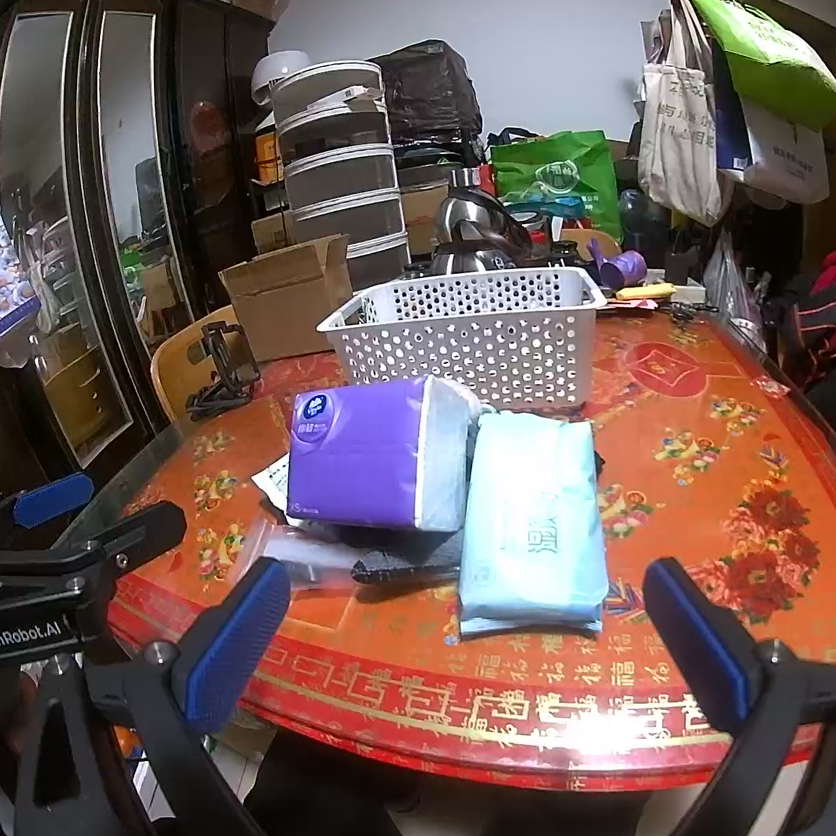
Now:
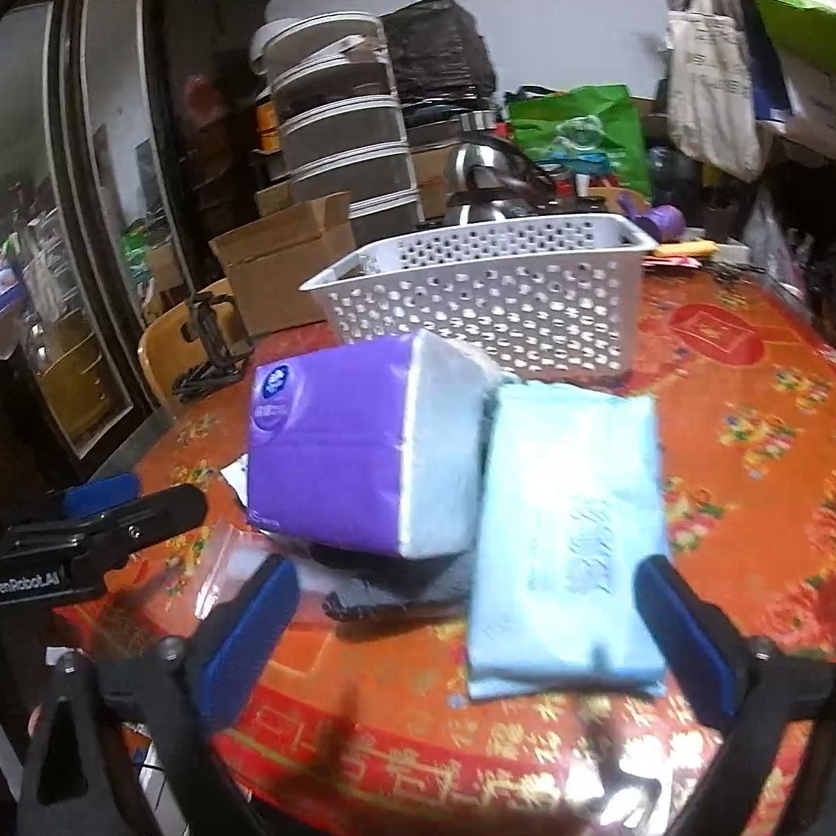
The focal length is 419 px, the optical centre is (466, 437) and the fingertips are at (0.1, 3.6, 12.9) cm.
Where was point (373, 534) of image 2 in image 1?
[395, 513]
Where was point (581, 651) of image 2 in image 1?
[539, 594]
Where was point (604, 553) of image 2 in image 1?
[553, 527]
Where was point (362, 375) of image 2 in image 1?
[387, 405]
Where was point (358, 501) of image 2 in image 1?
[384, 491]
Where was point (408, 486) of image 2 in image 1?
[421, 481]
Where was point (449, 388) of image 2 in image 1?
[447, 416]
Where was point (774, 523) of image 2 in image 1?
[695, 518]
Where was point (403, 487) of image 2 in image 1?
[418, 481]
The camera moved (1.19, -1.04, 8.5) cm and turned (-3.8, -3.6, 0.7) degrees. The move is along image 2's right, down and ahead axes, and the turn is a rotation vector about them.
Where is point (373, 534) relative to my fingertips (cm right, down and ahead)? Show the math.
Same point in image 1: (395, 513)
Lens distortion: small
Without the rotation = (395, 513) rotated by (3.8, 3.6, -0.7) degrees = (423, 485)
Shift in x = 423 - 373 = 50 px
Pixels from centre = 423 - 466 = -43 px
Depth = (focal length · move right - pixels from centre · move ahead) / shift = (419 · 1.19 - (-43) · 8.5) / 50 = (498.61 - (-365.5)) / 50 = 864.11 / 50 = 17.3 cm
Right of the camera ≈ -4.0 cm
Down from the camera ≈ 4.1 cm
From the fingertips = (right, down, depth) - fingertips = (-4.0, 4.1, 17.3) - (0.1, 3.6, 12.9) = (-4.1, 0.5, 4.4) cm
If I closed now, would that point be between the fingertips? no
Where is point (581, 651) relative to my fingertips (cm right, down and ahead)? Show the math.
Same point in image 1: (539, 594)
Lens distortion: too large to triangulate
Estimated depth ≈ 14.6 cm
Right of the camera ≈ 4.6 cm
Down from the camera ≈ 8.4 cm
From the fingertips = (right, down, depth) - fingertips = (4.6, 8.4, 14.6) - (0.1, 3.6, 12.9) = (4.5, 4.8, 1.7) cm
If I closed now, would that point be between the fingertips? no
